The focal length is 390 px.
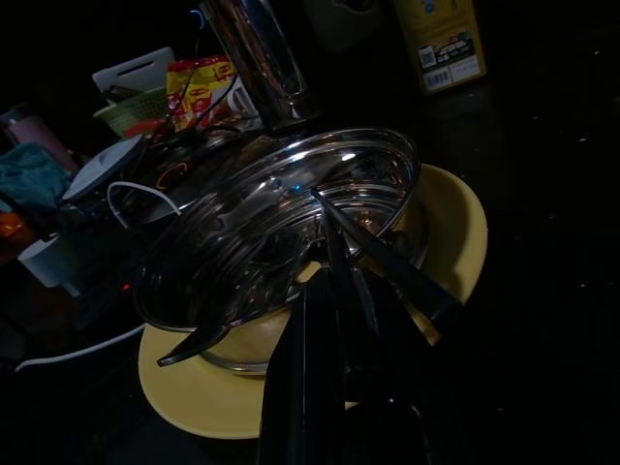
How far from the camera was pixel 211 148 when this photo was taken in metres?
0.54

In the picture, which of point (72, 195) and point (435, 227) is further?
point (72, 195)

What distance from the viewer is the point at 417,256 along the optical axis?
18.4 centimetres

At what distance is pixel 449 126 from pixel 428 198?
0.464 ft

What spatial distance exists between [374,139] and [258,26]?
0.688ft

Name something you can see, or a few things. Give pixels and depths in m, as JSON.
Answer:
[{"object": "bowl", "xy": [242, 242], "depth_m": 0.249}]

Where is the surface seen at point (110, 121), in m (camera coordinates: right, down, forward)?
(-0.464, -0.243, 0.923)

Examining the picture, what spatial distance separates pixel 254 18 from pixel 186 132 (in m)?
0.27

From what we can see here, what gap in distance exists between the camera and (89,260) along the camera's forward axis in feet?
1.31

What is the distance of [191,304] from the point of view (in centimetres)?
21.6

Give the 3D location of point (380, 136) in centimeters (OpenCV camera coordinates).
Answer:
(4.0, -5.0, 22.1)

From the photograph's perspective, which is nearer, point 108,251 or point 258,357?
point 258,357

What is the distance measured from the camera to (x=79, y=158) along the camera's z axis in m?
1.09

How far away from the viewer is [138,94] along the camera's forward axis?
88.7 cm

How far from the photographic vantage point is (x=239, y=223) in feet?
0.84

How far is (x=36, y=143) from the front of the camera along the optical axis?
90.6 centimetres

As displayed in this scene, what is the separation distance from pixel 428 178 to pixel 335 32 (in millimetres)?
215
